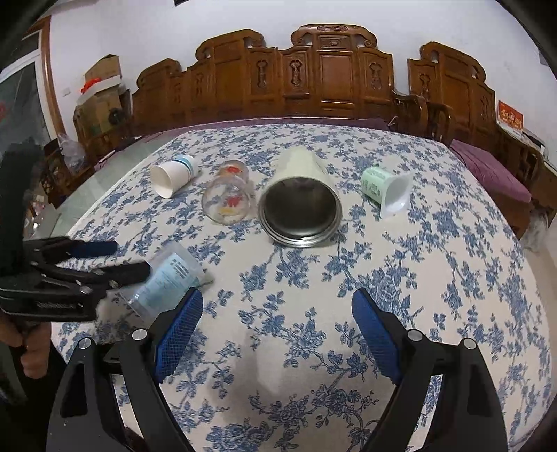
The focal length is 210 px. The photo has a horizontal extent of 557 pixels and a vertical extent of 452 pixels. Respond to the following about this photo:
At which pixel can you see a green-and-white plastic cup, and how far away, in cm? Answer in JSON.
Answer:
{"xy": [386, 191], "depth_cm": 26.0}

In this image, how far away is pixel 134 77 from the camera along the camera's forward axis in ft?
4.10

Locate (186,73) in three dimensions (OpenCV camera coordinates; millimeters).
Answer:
(-690, -1219, 1172)

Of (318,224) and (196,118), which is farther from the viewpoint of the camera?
(196,118)

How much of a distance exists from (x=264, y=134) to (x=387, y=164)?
0.36 metres

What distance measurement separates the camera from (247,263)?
0.808 feet

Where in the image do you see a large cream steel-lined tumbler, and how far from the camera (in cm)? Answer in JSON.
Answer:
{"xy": [299, 200], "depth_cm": 25.7}

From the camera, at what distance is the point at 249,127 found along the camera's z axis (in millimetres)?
667

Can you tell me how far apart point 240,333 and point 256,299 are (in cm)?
4.0

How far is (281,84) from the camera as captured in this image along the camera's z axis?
1.10 m

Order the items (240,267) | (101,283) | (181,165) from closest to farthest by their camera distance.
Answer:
1. (101,283)
2. (240,267)
3. (181,165)

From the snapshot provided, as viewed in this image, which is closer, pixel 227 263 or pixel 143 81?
pixel 227 263

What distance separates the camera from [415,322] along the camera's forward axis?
166 millimetres

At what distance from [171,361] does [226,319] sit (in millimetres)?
129

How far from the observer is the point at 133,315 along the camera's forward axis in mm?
197

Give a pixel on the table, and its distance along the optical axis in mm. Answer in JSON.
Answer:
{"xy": [453, 278], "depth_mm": 191}

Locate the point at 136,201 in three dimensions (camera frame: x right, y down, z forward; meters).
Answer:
(-0.309, -0.072, 0.393)

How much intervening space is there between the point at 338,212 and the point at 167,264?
18.1 centimetres

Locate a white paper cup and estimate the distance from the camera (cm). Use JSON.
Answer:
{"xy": [172, 179], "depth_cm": 35.0}

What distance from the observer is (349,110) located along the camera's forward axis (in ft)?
3.51

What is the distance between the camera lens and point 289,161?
0.26 m
